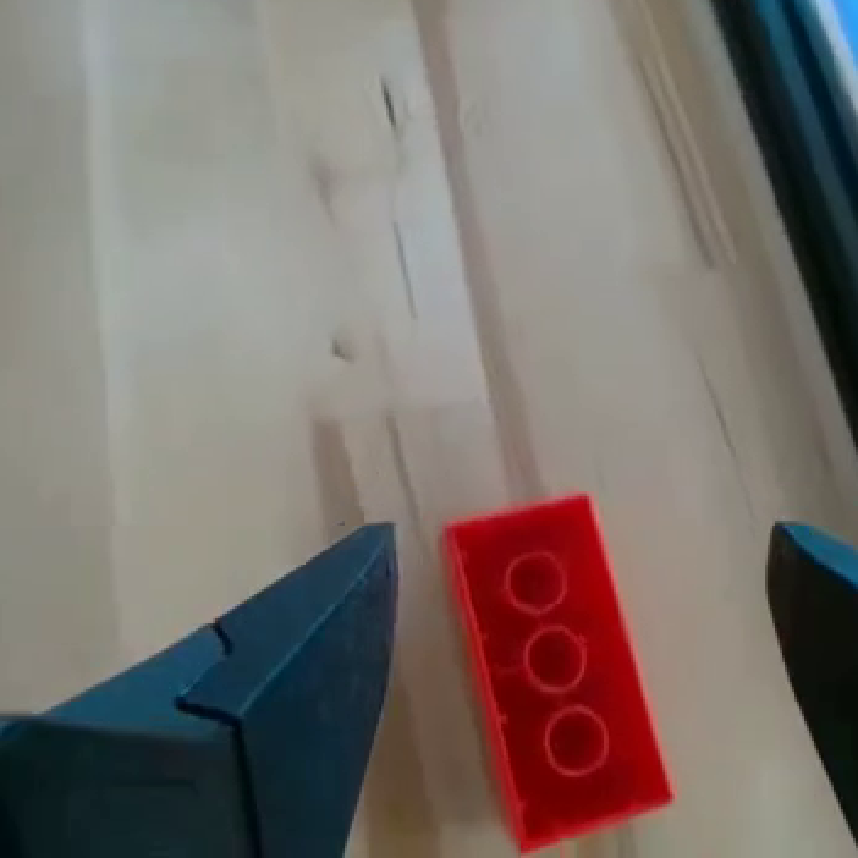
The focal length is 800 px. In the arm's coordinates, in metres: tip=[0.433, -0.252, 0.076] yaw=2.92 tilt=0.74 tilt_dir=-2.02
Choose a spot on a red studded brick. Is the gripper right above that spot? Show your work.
Red studded brick: at (556, 671)
Going straight down, the gripper lands at: (513, 608)
Error right in the picture ≈ 0.009 m
Error up in the picture ≈ -0.012 m
Picture right, in the arm's axes = (cos(yaw), sin(yaw)) = (cos(2.92), sin(2.92)) = (-0.976, 0.220)
Picture up, in the arm's axes = (-sin(yaw), cos(yaw)) = (-0.220, -0.976)
Move = error right × picture right + error up × picture up = 0.009 × (-0.976, 0.220) + (-0.012) × (-0.220, -0.976) = (-0.006, 0.014) m
Goal = tip + move = (0.433, -0.252) + (-0.006, 0.014) = (0.427, -0.238) m
Length of the move = √((-0.006)² + 0.014²) = 0.015 m
Lined up (within 0.02 m)? 0.015 < 0.02, so yes
